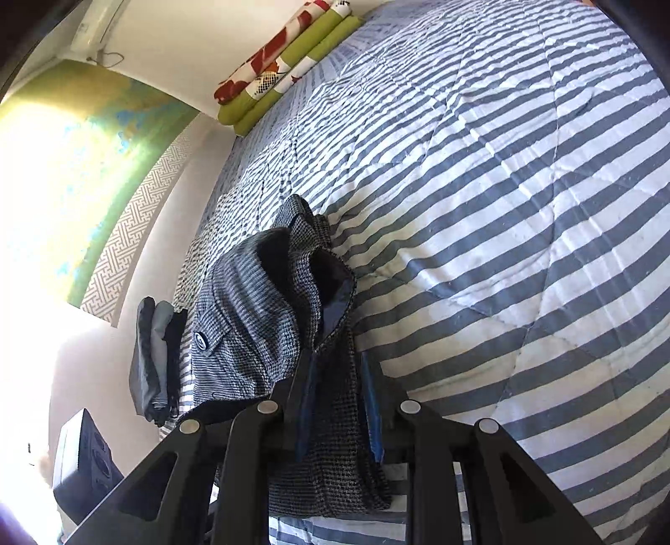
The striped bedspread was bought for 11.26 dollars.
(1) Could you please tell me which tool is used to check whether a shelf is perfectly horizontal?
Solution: A spirit level.
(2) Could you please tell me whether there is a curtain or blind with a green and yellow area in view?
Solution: Yes, there is.
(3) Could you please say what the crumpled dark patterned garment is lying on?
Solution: The garment is on the striped bedspread.
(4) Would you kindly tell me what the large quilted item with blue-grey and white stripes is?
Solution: It is a bedspread covering the bed.
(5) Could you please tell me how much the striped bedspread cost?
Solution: The striped bedspread cost 11.26 dollars.
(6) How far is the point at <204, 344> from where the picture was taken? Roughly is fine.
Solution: 16 centimeters
